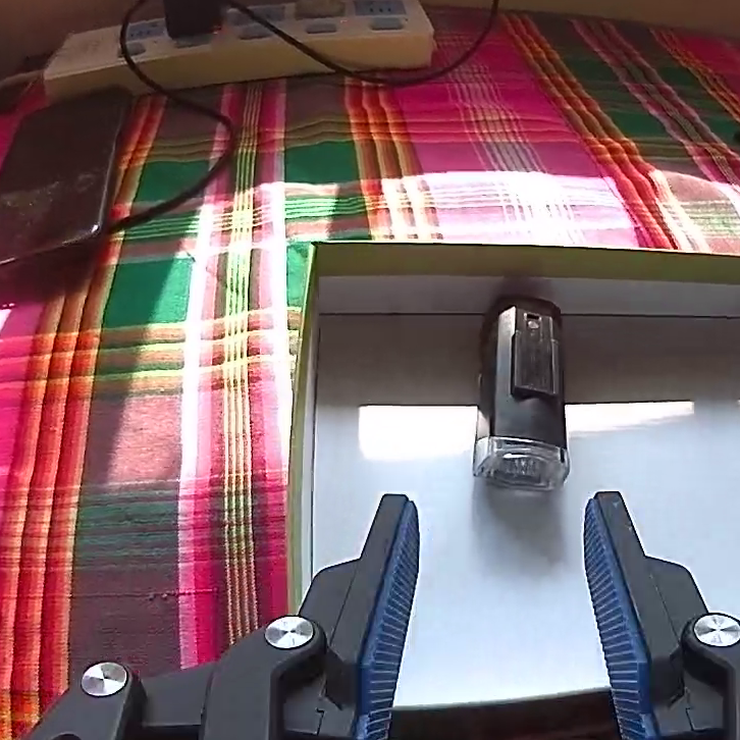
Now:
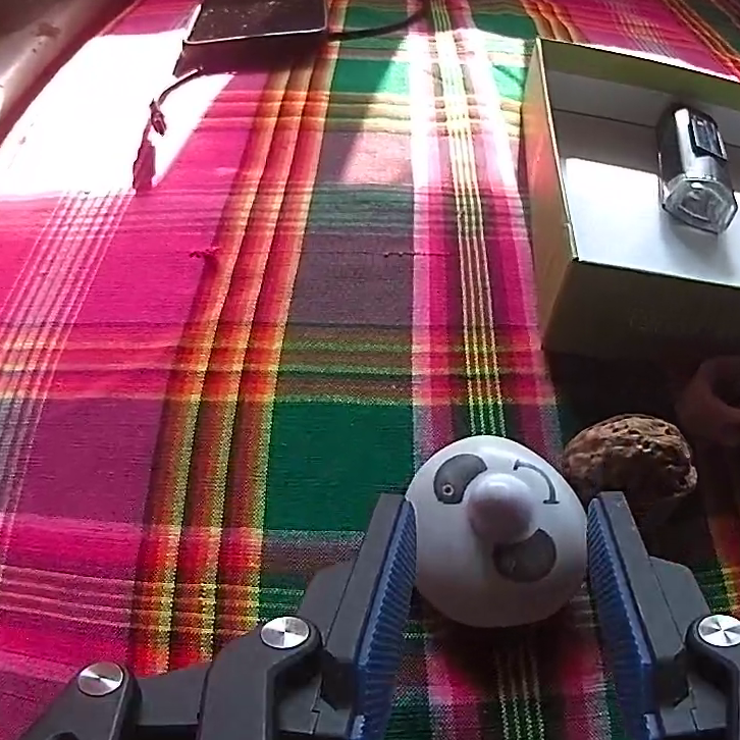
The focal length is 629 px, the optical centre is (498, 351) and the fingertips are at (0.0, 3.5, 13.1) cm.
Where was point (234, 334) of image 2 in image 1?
[26, 706]
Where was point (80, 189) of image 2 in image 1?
out of view
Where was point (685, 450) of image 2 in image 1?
out of view
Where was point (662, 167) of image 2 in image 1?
[480, 400]
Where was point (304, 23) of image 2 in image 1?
[75, 225]
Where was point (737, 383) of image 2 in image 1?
out of view
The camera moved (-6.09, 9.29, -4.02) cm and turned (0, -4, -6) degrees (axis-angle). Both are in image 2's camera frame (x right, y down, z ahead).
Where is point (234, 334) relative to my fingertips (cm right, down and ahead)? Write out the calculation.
Match in image 1: (26, 706)
Lens distortion: too large to triangulate
Depth ≈ 17.0 cm
Right of the camera ≈ -7.6 cm
Down from the camera ≈ -0.5 cm
Offset = (right, down, depth) - fingertips = (-7.6, -0.5, 17.0) - (0.0, 3.5, 13.1) = (-7.6, -4.0, 3.9) cm
Between the fingers? no
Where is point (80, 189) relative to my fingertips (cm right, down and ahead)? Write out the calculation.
Match in image 1: out of view, so can't triangulate
Depth ≈ 19.9 cm
Right of the camera ≈ -16.2 cm
Down from the camera ≈ -6.3 cm
Offset = (right, down, depth) - fingertips = (-16.2, -6.3, 19.9) - (0.0, 3.5, 13.1) = (-16.2, -9.8, 6.8) cm
Between the fingers? no
